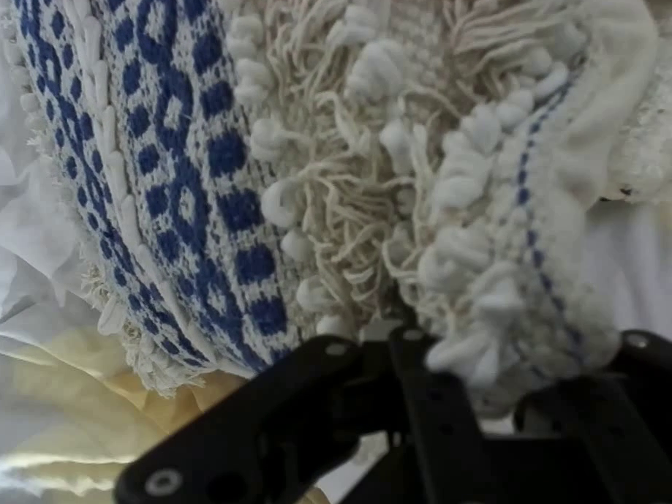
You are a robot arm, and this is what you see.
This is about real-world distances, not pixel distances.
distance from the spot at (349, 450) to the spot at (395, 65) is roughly 9 centimetres
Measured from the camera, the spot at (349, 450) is 12 centimetres away.
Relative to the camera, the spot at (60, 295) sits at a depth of 58 centimetres.
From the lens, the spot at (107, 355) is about 55 centimetres away.
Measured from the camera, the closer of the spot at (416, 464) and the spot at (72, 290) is the spot at (416, 464).
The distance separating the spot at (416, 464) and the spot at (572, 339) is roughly 4 centimetres.
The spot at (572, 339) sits 10 centimetres from the camera.
